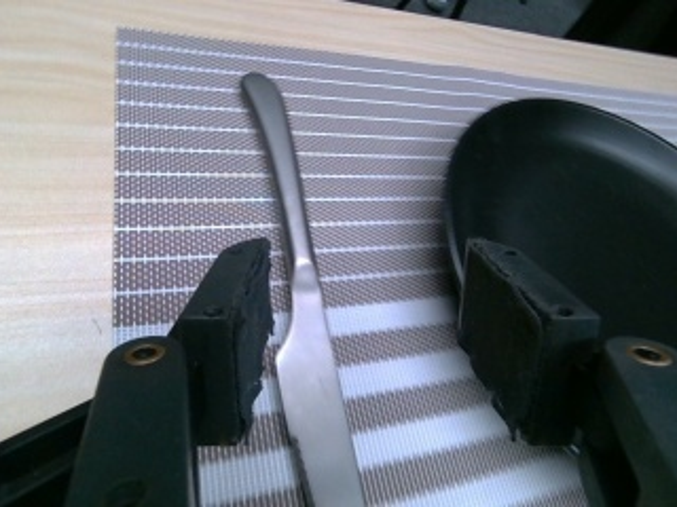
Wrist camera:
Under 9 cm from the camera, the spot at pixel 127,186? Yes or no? No.
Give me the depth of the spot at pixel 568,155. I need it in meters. Somewhere near 0.251 m.
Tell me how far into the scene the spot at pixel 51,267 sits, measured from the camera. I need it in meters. The camera is 0.150 m from the spot at pixel 51,267.
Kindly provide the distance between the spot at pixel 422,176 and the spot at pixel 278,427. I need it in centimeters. About 13.9 cm.
